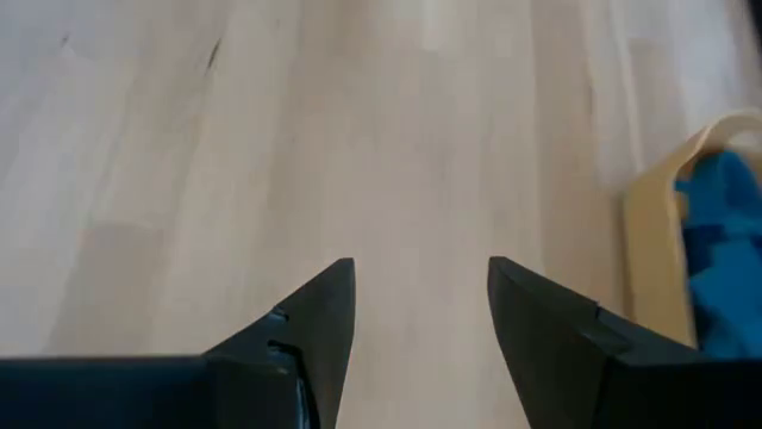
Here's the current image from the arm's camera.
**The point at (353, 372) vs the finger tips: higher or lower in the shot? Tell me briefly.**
The point at (353, 372) is lower in the shot.

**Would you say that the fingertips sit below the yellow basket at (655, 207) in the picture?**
Yes.

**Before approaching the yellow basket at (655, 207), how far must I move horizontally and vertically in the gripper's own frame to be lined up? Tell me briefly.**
Shift 167 mm right and 29 mm down.

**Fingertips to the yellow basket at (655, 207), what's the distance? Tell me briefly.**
219 mm away.

